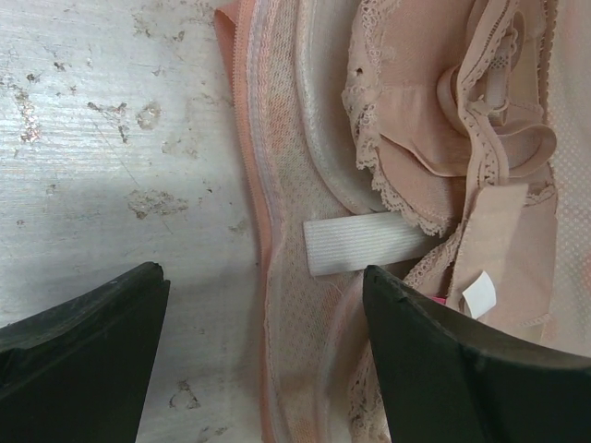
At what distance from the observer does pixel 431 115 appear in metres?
0.14

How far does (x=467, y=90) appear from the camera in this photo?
13.5 cm

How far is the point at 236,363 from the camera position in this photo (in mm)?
168

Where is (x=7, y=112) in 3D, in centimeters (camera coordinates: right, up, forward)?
(-9.3, 3.5, 12.3)

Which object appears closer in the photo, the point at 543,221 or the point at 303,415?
the point at 303,415

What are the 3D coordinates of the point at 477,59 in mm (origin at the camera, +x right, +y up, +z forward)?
(61, 54, 137)

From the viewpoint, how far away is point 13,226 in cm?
12.6

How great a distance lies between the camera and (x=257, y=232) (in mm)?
168

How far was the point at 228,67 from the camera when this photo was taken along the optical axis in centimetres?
15.6

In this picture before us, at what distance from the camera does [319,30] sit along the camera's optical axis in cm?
12.2

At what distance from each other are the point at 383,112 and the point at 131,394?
112 millimetres

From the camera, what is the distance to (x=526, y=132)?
15.5 cm

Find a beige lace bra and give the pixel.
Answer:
(458,120)

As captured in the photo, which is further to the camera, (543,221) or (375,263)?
(543,221)

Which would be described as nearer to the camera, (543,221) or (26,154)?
(26,154)

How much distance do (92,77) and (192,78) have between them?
0.115 feet

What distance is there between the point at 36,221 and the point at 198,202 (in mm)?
56

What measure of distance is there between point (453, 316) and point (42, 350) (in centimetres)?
8.7
